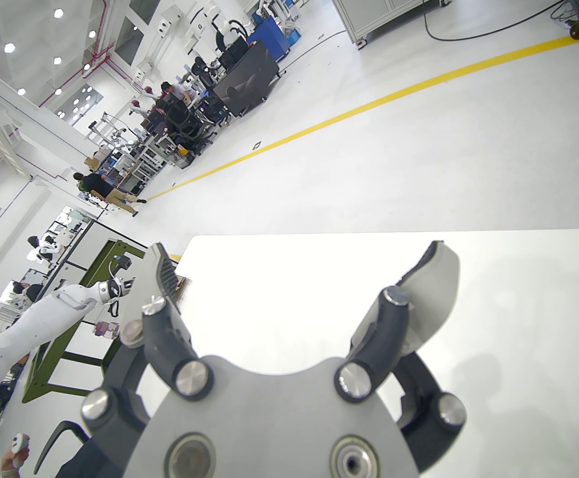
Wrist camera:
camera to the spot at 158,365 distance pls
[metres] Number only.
0.061

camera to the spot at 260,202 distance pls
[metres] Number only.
1.940

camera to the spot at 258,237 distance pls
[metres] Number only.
0.581

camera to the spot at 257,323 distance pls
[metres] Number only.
0.430

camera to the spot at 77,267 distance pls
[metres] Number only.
1.300

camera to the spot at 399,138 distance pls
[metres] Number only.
1.311

